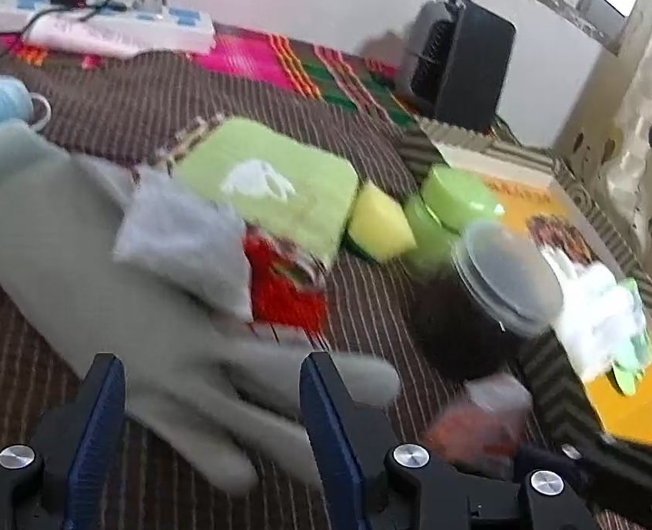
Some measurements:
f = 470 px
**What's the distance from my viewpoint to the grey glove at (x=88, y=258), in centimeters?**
The camera is 15.1 cm from the grey glove at (x=88, y=258).

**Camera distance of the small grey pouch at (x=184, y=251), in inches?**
I'd say 5.9 in.

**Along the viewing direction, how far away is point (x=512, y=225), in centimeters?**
Somewhere near 39.0 cm.

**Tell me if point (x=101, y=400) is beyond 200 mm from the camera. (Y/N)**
N.

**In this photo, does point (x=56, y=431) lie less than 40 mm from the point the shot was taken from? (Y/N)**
N.

